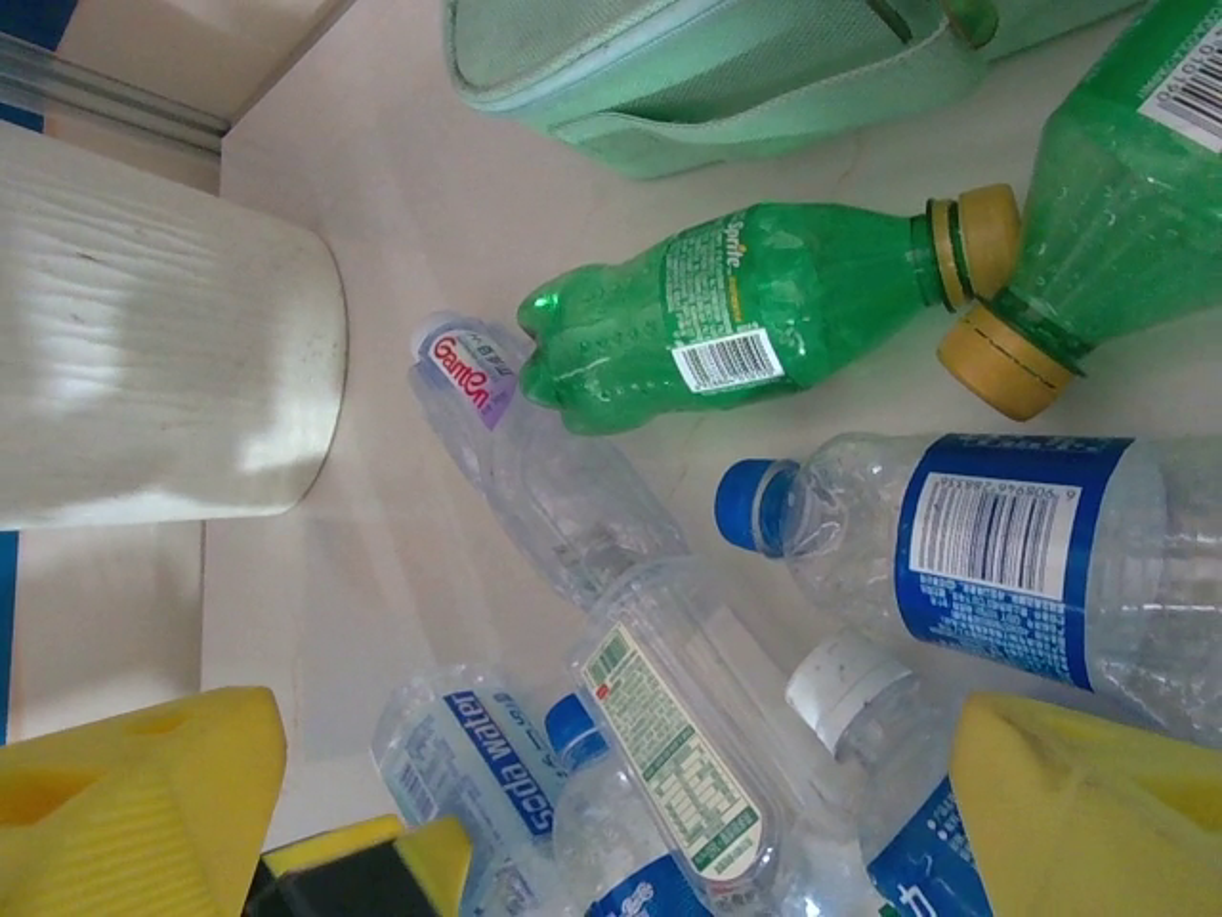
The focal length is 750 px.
Prompt: Which lies at the greater depth: the green bottle @ (753, 304) or the yellow cap @ (986, 354)?
Response: The green bottle.

Prompt: Edge to edge, how wide is the yellow cap @ (986, 354)?
Response: Roughly 16 mm.

Prompt: Please give distance of the green bottle @ (753, 304) from the yellow cap @ (986, 354).
Response: Roughly 63 mm.

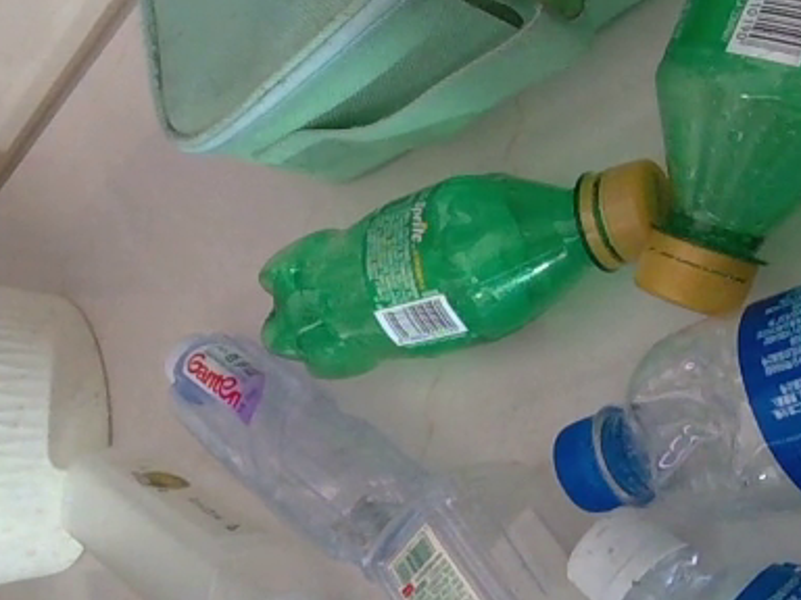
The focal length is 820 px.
Prompt: Which lies at the greater depth: the yellow cap @ (689, 276) or the green bottle @ (795, 69)?
Response: The yellow cap.

Prompt: Please give distance of the yellow cap @ (689, 276) from the green bottle @ (795, 69).
Response: Roughly 56 mm.

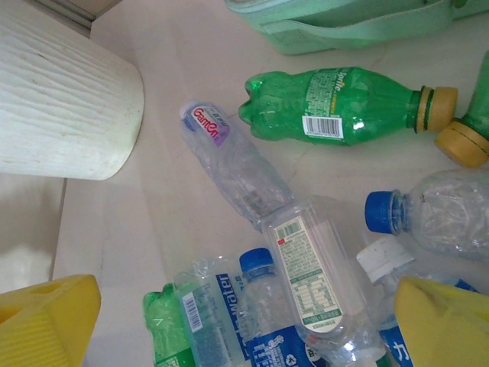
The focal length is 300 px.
Prompt: Which lies at the greater depth: the yellow cap @ (459, 141) or the green bottle @ (344, 106)?
Response: The green bottle.

Prompt: Please give distance of the mint-green case @ (296, 26) from the yellow cap @ (459, 141).
Response: Roughly 151 mm.

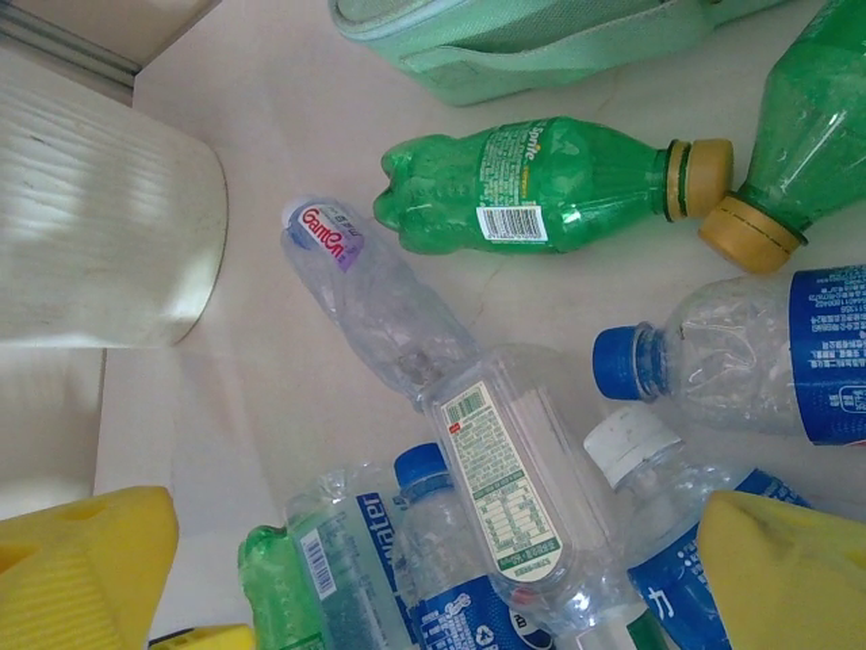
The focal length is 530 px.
Prompt: Which lies at the greater depth: the long bottle @ (759, 352) or the mint-green case @ (474, 50)?
Response: The mint-green case.

Prompt: Please give distance of the long bottle @ (759, 352) from the yellow cap @ (738, 230).
Response: Roughly 44 mm.

